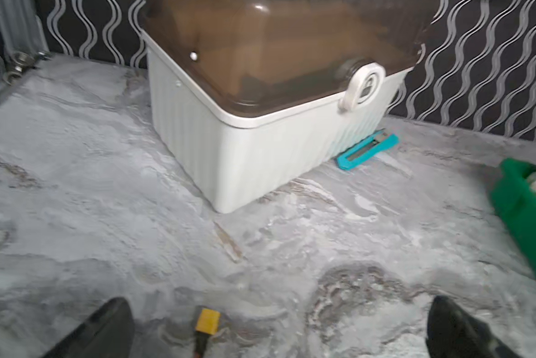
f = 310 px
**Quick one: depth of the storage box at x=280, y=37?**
0.228 metres.

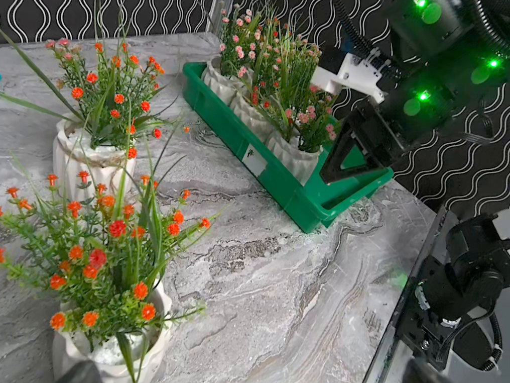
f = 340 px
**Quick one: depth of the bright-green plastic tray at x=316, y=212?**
0.502 metres.

